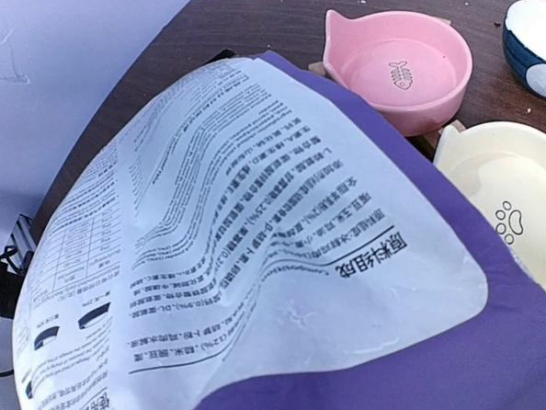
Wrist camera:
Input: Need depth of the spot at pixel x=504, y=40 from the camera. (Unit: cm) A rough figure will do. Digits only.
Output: 20
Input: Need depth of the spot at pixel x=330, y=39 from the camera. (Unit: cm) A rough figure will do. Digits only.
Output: 25
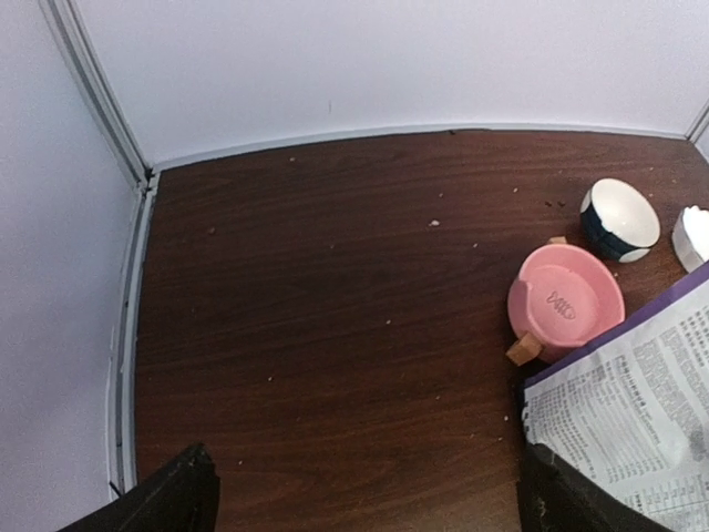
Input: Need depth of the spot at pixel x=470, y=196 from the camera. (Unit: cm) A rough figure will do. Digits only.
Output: 47
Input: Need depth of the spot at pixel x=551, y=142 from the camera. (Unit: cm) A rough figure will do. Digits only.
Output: 54
